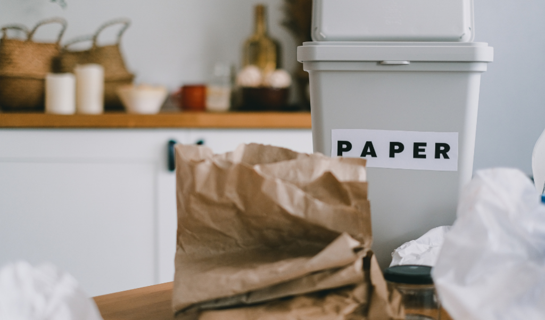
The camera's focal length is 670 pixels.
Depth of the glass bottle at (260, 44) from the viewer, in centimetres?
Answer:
238.4 centimetres.
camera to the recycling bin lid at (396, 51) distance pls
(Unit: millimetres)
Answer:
898 millimetres.
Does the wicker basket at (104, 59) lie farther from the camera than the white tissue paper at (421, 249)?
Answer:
Yes.
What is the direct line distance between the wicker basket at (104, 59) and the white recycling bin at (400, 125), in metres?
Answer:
1.514 metres.
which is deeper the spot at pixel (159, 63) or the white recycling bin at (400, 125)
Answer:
The spot at pixel (159, 63).
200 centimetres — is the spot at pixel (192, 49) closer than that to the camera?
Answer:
No.
